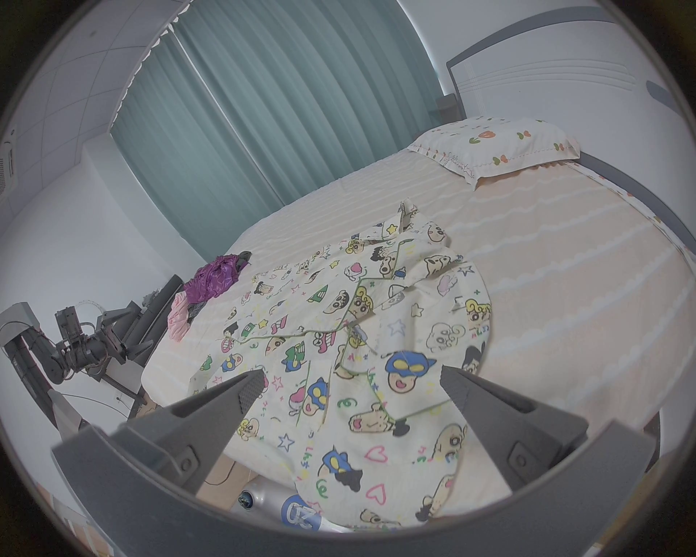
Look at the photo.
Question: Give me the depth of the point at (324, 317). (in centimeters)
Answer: 30.9

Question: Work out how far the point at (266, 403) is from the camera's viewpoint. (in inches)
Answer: 9.5

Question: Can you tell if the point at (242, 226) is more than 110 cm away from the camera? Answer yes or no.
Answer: Yes.

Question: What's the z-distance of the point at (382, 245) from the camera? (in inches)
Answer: 14.8

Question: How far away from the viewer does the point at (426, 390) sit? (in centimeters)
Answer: 15.7

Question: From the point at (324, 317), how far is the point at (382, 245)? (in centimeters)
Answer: 18.5

